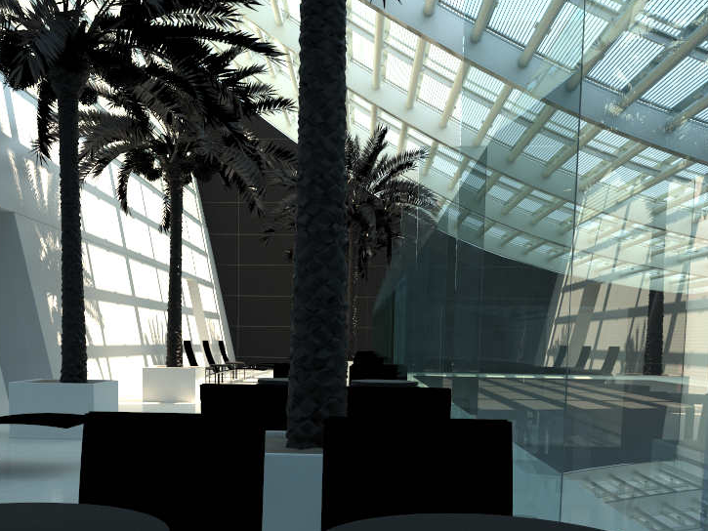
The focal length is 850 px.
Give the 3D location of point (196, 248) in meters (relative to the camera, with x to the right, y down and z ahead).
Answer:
(-5.72, -0.61, 31.42)

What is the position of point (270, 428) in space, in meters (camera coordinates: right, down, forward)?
(-0.55, 1.07, 5.53)

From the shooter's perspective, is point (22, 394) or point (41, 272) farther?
point (41, 272)

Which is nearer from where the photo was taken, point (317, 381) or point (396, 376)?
point (317, 381)

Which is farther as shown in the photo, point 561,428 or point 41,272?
point 41,272

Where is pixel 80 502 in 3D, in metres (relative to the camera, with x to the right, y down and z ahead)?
(-1.04, 0.89, 3.09)

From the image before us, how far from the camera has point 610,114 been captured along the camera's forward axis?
343 cm

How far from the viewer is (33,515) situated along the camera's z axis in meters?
1.77

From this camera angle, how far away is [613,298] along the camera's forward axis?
3209 millimetres

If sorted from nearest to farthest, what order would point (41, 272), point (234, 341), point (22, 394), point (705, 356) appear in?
point (705, 356) → point (22, 394) → point (41, 272) → point (234, 341)

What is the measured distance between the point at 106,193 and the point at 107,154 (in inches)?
257

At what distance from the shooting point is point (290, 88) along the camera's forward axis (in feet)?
94.5

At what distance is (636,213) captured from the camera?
3026 mm

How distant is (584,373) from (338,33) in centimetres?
212

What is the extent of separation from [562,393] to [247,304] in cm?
3146

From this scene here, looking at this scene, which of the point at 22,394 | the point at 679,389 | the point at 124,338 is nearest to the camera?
the point at 679,389

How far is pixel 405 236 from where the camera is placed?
9.60 m

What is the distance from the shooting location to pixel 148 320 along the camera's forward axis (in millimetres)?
21541

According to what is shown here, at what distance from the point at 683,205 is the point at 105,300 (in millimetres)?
16800

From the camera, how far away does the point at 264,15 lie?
22.7 metres

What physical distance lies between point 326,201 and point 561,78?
1211 mm

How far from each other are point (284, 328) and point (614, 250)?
31.8 meters

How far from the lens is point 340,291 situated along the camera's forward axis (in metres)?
4.38
